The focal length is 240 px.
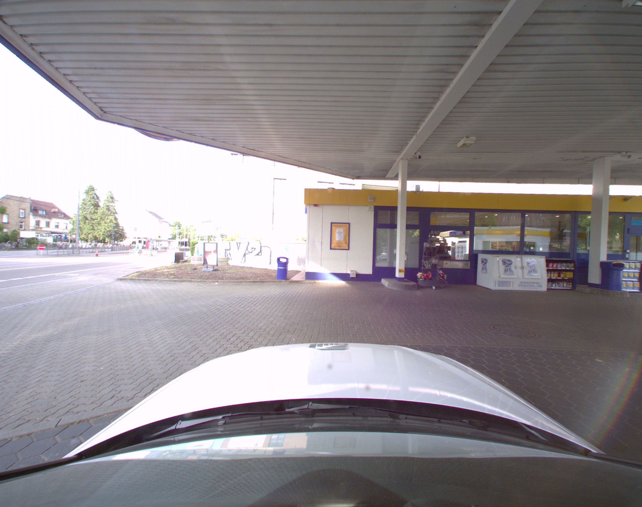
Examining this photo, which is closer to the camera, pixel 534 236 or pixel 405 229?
pixel 405 229

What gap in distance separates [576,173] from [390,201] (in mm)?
8090

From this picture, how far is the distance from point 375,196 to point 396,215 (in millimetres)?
1111

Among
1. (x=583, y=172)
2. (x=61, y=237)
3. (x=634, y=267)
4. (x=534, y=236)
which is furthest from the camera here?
(x=61, y=237)

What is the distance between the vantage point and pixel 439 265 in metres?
9.24

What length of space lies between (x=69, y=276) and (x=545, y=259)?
74.1ft

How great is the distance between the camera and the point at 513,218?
1144 cm

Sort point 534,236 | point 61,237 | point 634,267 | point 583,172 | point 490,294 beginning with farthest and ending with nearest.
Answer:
point 61,237, point 534,236, point 583,172, point 634,267, point 490,294

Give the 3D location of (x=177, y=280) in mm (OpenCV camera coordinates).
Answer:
(-6133, 1163, 9977)

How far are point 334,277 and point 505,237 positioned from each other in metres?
11.1

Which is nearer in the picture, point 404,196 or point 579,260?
point 404,196

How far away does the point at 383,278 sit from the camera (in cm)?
917

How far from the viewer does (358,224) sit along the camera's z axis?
9.33 metres

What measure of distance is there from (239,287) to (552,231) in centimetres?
1732

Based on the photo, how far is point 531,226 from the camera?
1402 cm

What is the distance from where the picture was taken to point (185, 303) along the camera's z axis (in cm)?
650

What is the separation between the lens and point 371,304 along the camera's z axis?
6.16 meters

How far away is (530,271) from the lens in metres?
8.21

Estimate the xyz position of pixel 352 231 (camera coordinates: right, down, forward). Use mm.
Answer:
(1063, -802, 9335)

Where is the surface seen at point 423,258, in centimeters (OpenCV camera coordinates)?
(341, 22, 838)

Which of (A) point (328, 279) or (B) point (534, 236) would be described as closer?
(A) point (328, 279)

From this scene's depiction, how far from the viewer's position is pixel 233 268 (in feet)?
50.5

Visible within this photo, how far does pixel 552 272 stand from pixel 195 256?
24.4m
